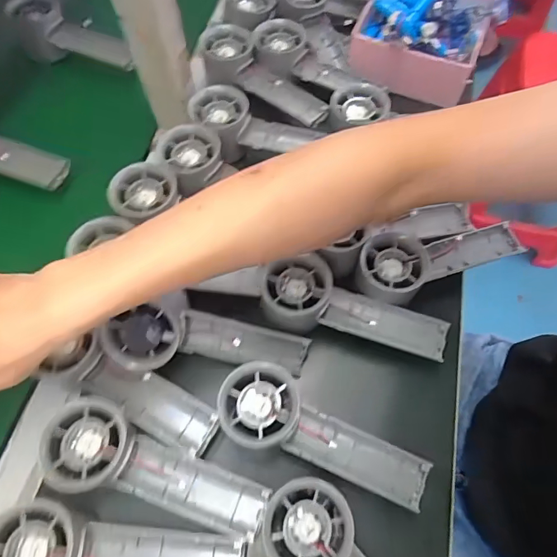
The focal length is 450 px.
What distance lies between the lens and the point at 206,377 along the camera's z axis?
39.1 cm

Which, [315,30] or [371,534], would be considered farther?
[315,30]

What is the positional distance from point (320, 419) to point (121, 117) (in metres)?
0.453

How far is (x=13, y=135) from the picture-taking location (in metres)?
0.531

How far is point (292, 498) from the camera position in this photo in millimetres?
298

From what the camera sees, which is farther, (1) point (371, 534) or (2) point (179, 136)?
(2) point (179, 136)

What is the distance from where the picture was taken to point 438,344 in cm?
36.7

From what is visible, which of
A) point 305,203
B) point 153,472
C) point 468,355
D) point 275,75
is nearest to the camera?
point 305,203

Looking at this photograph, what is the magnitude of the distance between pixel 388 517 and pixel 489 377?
273 mm

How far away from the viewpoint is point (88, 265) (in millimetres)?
266

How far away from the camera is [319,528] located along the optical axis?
0.958ft

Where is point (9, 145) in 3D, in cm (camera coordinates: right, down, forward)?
(-26.5, -13.2, 45.0)

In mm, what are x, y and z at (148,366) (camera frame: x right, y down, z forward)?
(-99, 67, 347)

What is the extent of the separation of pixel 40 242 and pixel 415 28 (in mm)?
508

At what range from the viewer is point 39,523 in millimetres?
291

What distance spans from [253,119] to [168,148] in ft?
0.304

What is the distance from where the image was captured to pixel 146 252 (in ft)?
0.881

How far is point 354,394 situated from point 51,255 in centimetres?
41.6

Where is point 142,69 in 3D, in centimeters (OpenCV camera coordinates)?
(-13.1, -20.2, 43.9)

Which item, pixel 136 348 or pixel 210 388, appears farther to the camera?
pixel 210 388

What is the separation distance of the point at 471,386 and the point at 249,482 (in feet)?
1.103

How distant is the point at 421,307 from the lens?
380mm

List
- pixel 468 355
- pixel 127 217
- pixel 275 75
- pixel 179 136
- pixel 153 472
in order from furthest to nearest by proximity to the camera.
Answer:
pixel 468 355 → pixel 275 75 → pixel 179 136 → pixel 127 217 → pixel 153 472
